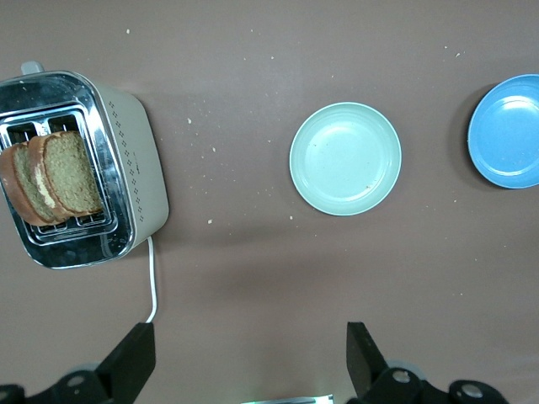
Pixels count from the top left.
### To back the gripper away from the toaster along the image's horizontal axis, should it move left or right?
Right

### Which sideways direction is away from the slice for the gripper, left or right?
Right

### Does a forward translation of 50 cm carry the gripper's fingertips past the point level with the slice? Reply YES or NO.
YES

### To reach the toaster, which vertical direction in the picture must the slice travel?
Up

